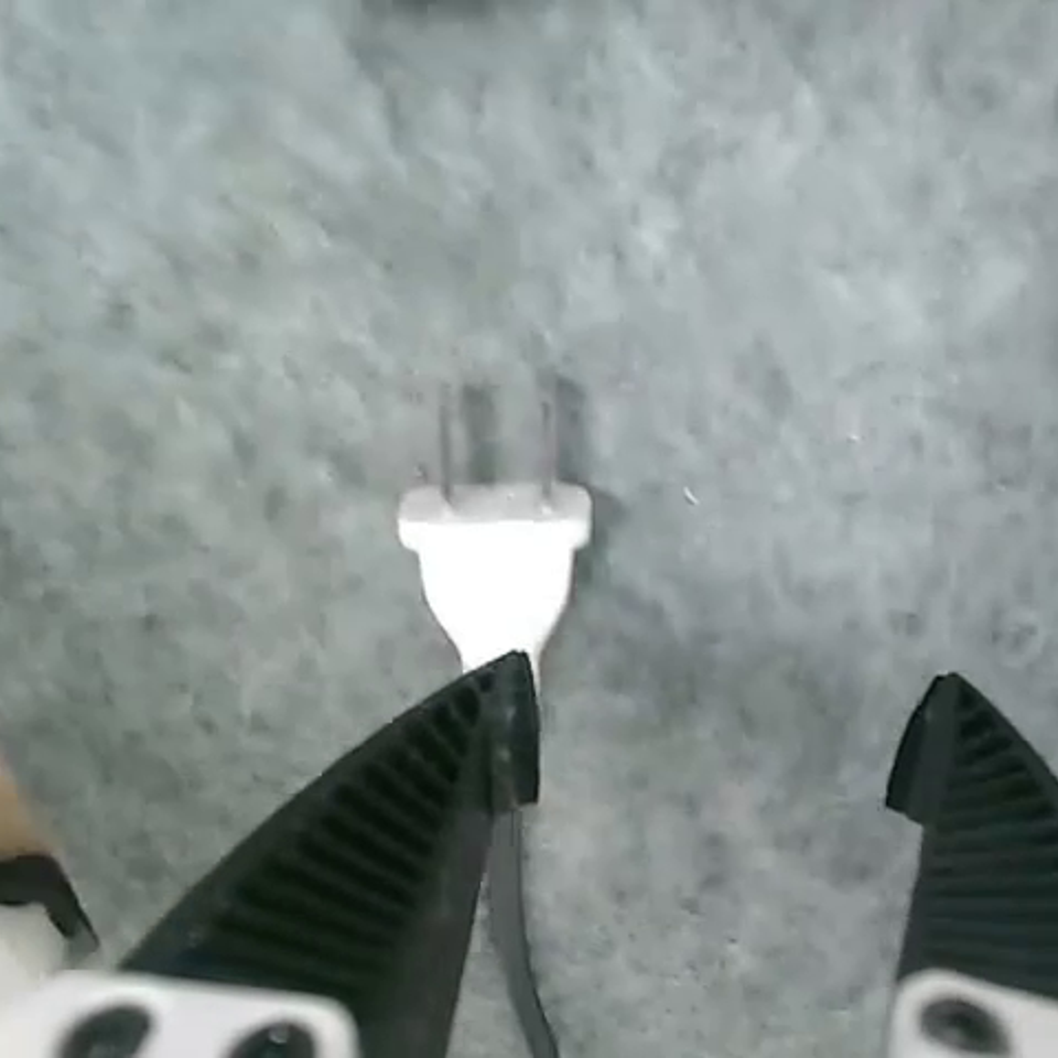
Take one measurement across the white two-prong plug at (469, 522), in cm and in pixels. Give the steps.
Actual span ≈ 2.4 cm
Edge pixels: (405, 501), (572, 558)
Span in the image = sqrt((572 - 405)^2 + (558 - 501)^2) = 176 px
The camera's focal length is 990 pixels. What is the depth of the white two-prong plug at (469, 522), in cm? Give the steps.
Depth = focal length * actual span / span in the image = 990 * 2.4 / 176 = 13.5 cm
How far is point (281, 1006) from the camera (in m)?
0.07
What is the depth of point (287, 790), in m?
0.16
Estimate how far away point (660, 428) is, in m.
0.13
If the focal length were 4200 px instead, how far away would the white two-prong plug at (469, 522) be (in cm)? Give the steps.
Depth = focal length * actual span / span in the image = 4200 * 2.4 / 176 = 57.3 cm
